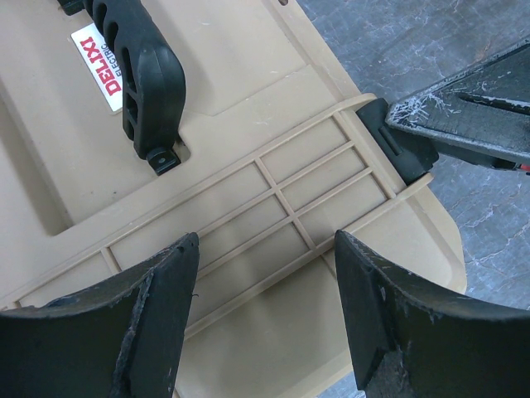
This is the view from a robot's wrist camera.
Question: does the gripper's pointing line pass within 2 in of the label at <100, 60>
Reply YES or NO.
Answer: NO

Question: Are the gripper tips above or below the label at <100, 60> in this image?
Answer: below

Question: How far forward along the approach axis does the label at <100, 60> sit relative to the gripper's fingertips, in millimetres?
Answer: 106 mm

